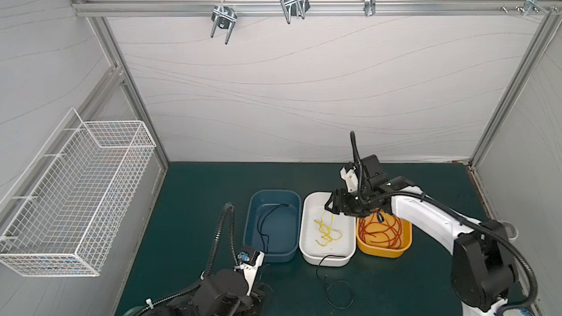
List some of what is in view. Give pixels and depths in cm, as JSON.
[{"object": "black cable", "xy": [282, 204], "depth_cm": 110.0}]
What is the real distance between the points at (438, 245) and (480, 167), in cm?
82.0
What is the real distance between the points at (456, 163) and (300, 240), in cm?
74.1
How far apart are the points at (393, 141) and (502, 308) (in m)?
0.777
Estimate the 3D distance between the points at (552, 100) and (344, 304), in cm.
79.7
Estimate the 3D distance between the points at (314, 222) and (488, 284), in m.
0.594
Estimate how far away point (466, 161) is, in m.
1.288
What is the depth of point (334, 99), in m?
1.053
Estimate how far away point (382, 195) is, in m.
0.686
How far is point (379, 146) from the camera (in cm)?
121.5
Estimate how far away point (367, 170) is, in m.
0.760
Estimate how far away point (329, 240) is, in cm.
101.5
